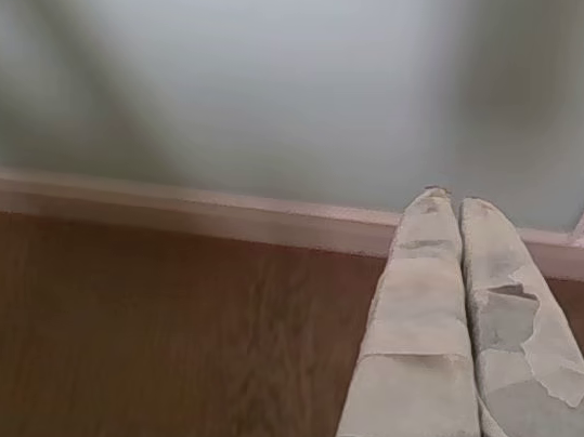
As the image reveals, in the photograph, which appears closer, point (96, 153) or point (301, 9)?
point (301, 9)

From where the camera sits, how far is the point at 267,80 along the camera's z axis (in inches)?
22.34

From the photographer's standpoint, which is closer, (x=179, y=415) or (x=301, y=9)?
(x=301, y=9)

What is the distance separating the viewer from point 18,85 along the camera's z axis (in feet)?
2.142

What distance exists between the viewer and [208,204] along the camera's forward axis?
79.2 centimetres

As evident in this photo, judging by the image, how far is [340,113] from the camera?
0.585 meters

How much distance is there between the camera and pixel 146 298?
0.813 m

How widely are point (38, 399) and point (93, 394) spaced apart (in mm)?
58

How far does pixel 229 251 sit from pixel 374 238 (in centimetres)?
17.3

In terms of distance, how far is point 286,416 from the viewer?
734 millimetres

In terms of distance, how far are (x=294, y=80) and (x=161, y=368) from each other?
374mm

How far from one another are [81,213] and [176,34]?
14.70 inches

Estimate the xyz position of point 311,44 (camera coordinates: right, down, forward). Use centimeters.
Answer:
(1.7, -12.6, 51.7)

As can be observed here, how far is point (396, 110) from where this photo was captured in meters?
0.564

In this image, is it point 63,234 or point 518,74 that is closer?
point 518,74

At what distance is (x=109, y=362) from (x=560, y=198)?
50.6 centimetres

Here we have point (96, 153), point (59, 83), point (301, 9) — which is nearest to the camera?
point (301, 9)

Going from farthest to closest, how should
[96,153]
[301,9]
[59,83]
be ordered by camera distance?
[96,153] → [59,83] → [301,9]

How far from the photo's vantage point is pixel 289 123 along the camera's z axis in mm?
615

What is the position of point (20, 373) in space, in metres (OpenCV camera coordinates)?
(-0.289, 0.169, 0.788)

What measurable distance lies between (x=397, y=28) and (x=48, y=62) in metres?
0.299

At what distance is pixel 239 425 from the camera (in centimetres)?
73.7

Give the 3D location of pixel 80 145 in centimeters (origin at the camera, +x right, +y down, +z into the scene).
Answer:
(-20.8, -7.2, 73.9)
